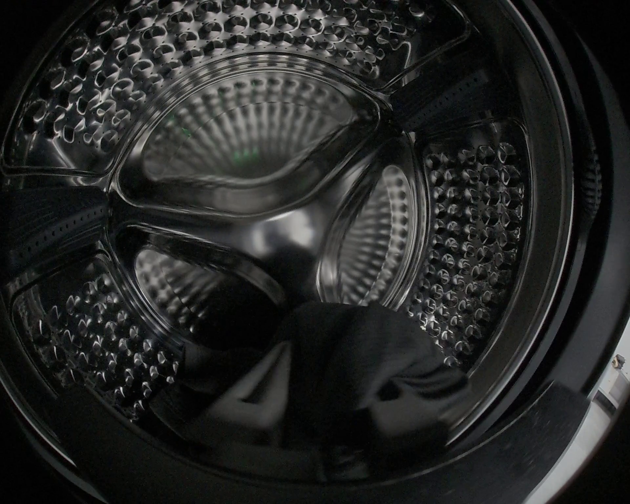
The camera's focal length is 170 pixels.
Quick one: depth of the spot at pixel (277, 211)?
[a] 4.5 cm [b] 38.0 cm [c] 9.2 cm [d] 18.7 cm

d

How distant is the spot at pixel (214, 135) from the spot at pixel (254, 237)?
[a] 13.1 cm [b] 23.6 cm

a

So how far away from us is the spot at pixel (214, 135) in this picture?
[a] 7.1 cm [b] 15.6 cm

b

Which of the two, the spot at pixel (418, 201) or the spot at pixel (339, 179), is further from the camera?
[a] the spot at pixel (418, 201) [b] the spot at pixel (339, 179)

a

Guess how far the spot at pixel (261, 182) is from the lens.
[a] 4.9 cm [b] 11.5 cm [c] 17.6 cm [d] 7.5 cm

c

